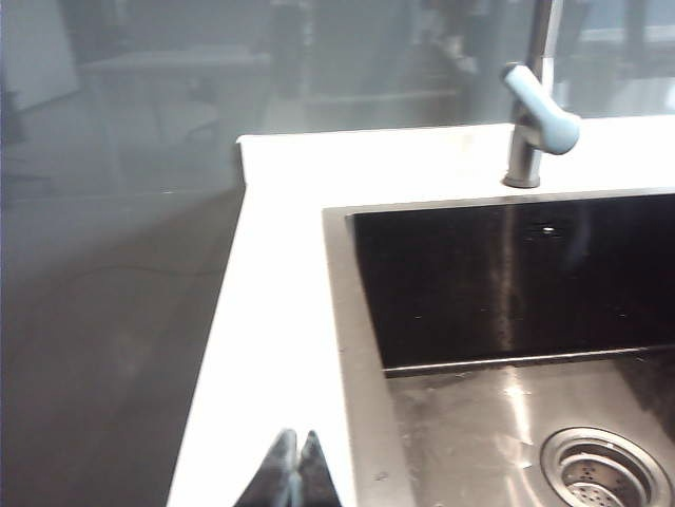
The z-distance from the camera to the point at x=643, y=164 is 63.7 centimetres.
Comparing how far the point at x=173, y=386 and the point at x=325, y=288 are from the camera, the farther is the point at x=173, y=386.
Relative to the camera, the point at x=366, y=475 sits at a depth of 19.8 centimetres.
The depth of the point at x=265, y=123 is 59.9 centimetres.
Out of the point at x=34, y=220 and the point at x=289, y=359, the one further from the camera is the point at x=34, y=220.
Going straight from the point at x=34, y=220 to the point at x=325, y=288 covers 46.9 centimetres.
